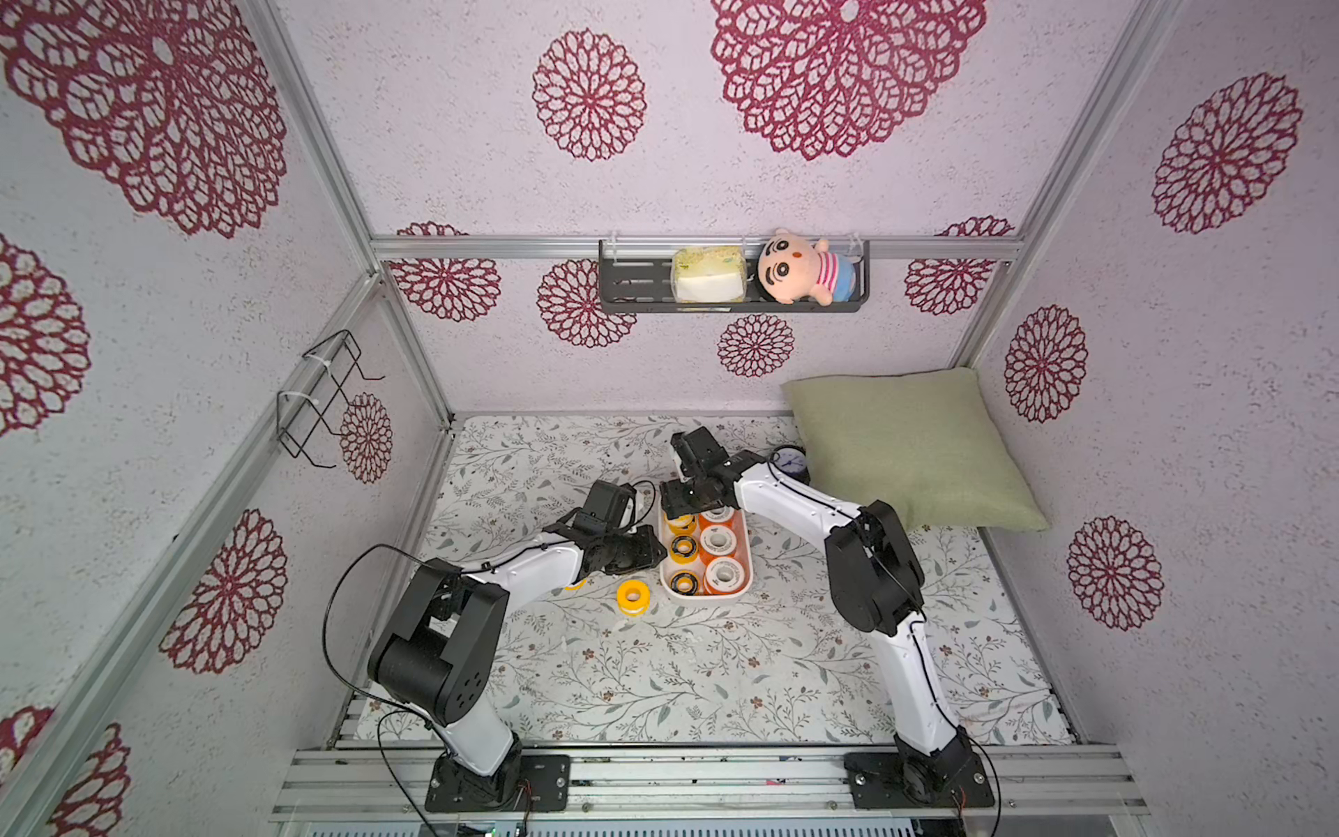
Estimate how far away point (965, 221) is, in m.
0.95
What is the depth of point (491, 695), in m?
0.84
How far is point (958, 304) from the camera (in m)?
1.08
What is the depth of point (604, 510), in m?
0.74
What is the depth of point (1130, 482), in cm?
76.6
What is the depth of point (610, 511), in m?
0.76
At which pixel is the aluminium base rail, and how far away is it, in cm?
(1037, 775), 77.5 cm
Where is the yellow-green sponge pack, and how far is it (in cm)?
(700, 275), 92.4 cm
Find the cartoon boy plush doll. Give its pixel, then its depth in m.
(789, 268), 0.860 m
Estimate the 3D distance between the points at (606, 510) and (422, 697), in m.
0.34
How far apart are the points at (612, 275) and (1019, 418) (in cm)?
82.3
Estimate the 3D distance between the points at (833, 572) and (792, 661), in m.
0.35
